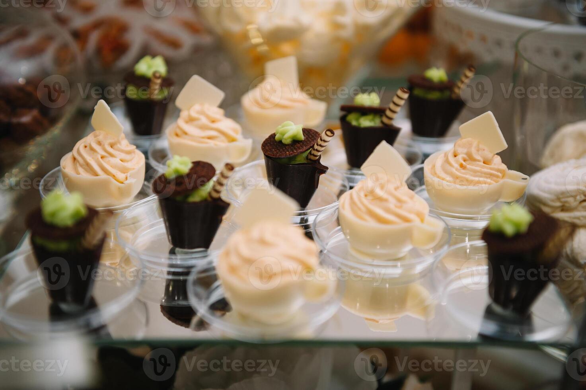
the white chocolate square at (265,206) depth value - 0.488 m
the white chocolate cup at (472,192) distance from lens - 0.568 m
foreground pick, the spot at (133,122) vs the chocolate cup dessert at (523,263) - The chocolate cup dessert at (523,263)
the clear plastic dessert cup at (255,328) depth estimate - 0.474 m
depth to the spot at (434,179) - 0.580 m
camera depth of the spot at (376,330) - 0.480 m
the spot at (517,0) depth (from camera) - 0.775 m
